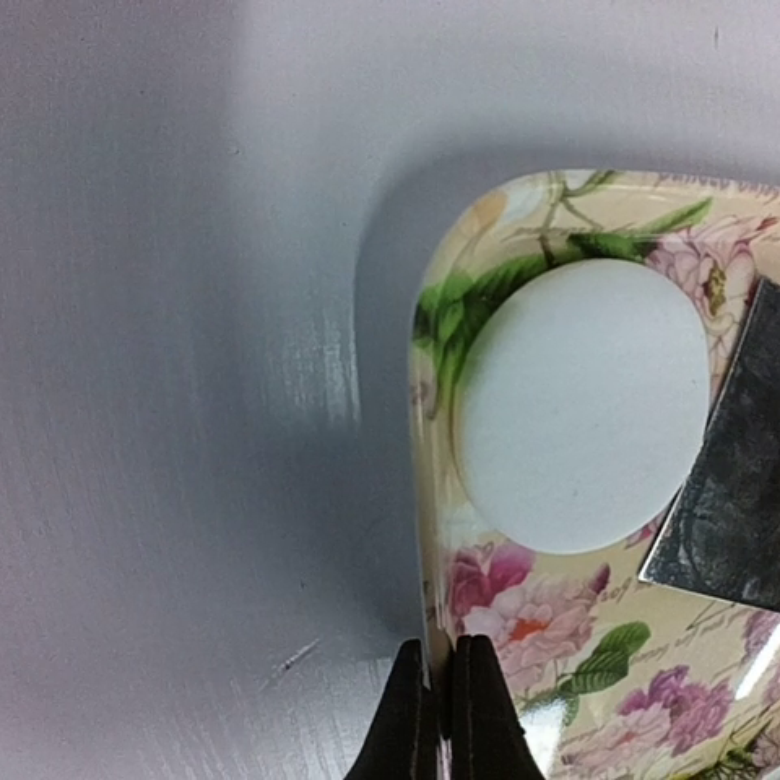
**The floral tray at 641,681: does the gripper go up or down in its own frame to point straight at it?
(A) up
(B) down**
B

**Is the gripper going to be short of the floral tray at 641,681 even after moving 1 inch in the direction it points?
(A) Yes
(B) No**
B

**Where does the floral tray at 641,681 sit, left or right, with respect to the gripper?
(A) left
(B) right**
B

